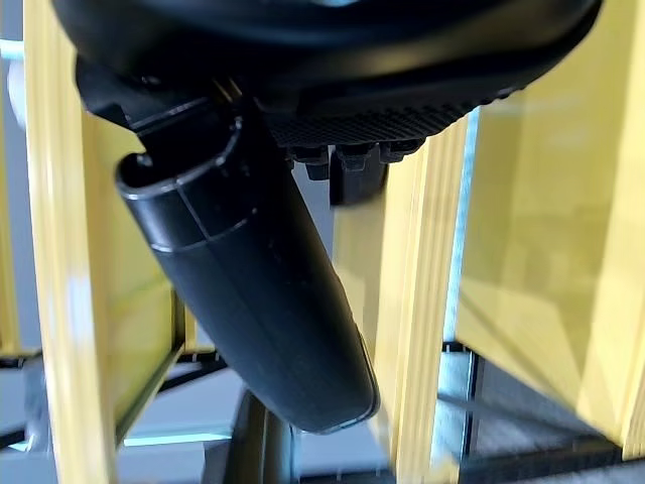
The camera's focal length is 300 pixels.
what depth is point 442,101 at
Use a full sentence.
The distance from the camera to point 442,101 is 6.2 centimetres.
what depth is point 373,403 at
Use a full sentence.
The distance from the camera to point 373,403 is 9.1 centimetres.
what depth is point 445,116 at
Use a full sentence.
The distance from the camera to point 445,116 is 7.1 centimetres.
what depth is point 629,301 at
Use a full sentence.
The distance from the camera to point 629,301 is 46.1 centimetres.
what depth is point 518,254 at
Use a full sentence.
The distance from the camera to point 518,254 is 67.0 centimetres.
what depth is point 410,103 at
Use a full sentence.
The distance from the camera to point 410,103 is 6.2 centimetres.
